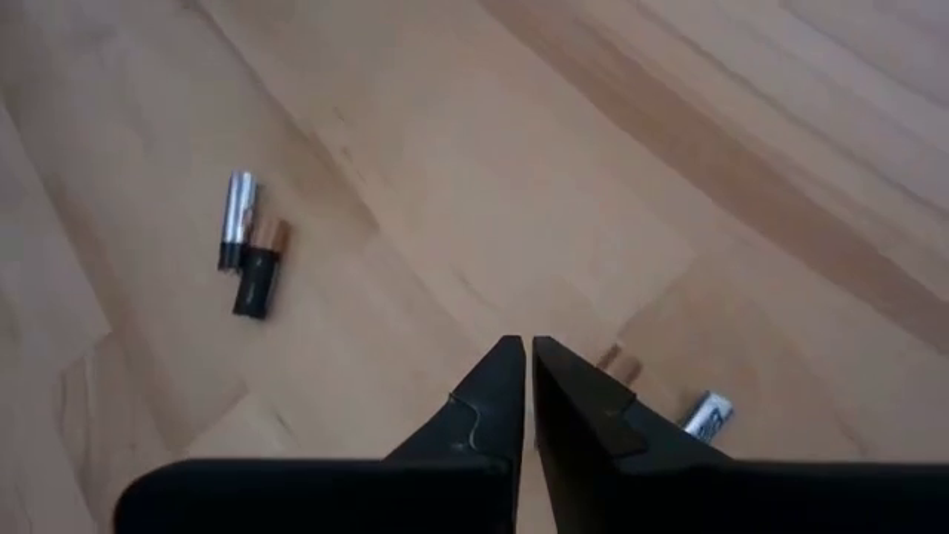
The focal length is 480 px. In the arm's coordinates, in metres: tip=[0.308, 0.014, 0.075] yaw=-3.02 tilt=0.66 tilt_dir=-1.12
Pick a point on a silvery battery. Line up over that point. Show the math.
Silvery battery: pixel (242, 187)
Where the gripper would land: (559, 371)
Gap right in the picture ≈ -0.148 m
Gap up in the picture ≈ 0.089 m
Picture right, in the arm's axes = (cos(yaw), sin(yaw)) = (cos(-3.02), sin(-3.02)) = (-0.993, -0.121)
Picture up, in the arm's axes = (-sin(yaw), cos(yaw)) = (0.121, -0.993)
Move = gap right × picture right + gap up × picture up = -0.148 × (-0.993, -0.121) + 0.089 × (0.121, -0.993) = (0.158, -0.070) m
Target = tip + move = (0.308, 0.014) + (0.158, -0.070) = (0.466, -0.056) m
Length of the move = √(0.158² + (-0.070)²) = 0.173 m
Lined up before the move (within 0.02 m)? 0.173 ≥ 0.02, so no
